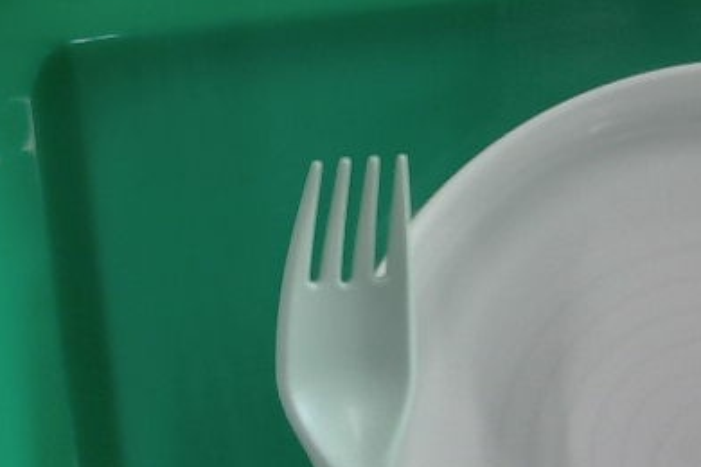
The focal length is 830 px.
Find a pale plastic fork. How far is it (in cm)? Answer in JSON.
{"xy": [346, 365], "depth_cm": 14.6}
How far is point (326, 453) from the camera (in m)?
0.14
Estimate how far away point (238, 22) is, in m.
0.20
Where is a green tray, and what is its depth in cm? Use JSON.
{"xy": [114, 83], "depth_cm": 20.3}
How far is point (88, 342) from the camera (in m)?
0.20
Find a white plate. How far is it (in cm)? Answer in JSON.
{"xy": [646, 272], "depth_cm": 19.2}
